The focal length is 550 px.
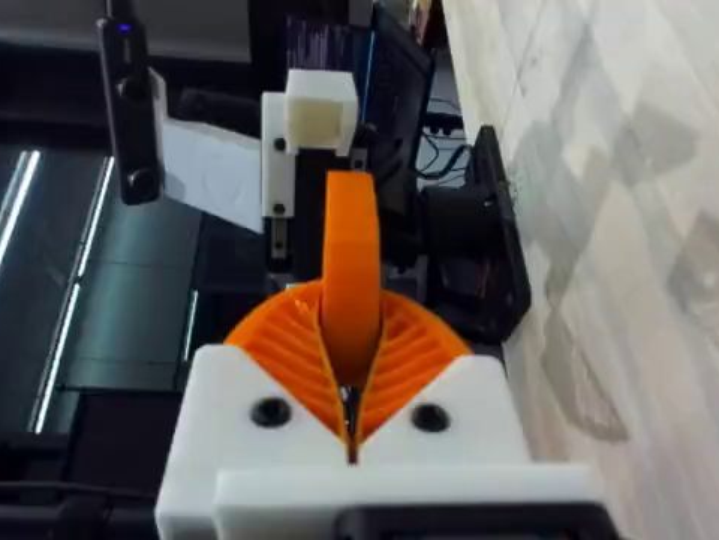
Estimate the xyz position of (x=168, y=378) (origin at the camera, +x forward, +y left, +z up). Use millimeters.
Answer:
(2834, 999, -569)

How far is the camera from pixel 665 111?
26.6 centimetres

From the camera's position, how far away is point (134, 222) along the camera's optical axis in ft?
10.676

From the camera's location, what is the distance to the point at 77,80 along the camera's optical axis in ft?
10.596

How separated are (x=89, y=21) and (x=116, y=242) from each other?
1.306m

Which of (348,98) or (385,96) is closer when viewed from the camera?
(348,98)

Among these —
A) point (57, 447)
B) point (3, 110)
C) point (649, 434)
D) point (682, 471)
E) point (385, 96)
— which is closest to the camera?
point (682, 471)

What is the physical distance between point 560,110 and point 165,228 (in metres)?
3.200

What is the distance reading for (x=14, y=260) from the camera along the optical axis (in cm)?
285.1

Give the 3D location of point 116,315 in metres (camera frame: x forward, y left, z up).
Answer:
(2.938, 1.327, -0.250)

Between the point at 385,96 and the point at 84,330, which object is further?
the point at 84,330

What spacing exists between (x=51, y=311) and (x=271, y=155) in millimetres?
2930

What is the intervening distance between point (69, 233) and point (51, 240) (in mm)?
100

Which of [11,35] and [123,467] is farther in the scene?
[11,35]

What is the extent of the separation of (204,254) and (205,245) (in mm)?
66

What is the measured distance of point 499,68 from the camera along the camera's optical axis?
51.2 centimetres

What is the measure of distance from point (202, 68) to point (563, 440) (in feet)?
11.686

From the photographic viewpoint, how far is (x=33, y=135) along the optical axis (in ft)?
10.131

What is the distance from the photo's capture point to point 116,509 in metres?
0.335

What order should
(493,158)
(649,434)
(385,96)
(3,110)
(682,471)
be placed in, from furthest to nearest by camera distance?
1. (3,110)
2. (385,96)
3. (493,158)
4. (649,434)
5. (682,471)

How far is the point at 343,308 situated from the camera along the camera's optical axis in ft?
0.488

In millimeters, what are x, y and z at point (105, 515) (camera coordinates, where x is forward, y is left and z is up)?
(328, 154, -148)

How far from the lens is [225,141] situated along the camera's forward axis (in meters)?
0.345
